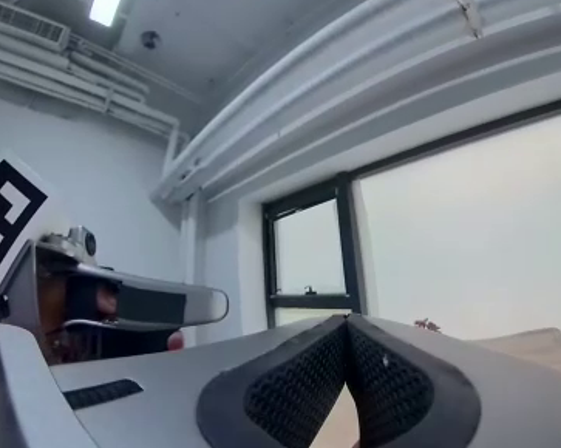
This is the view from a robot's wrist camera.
[INFO] lens-to-pixel (147, 79) distance: 234 cm
[INFO] farther target (pixel (207, 334), pixel (288, 19)): pixel (207, 334)
[INFO] distance camera to pixel (141, 112): 224 cm
[INFO] distant one of pixel (407, 16), pixel (340, 105): pixel (340, 105)
[INFO] sensor-to-pixel (170, 215) distance: 263 cm
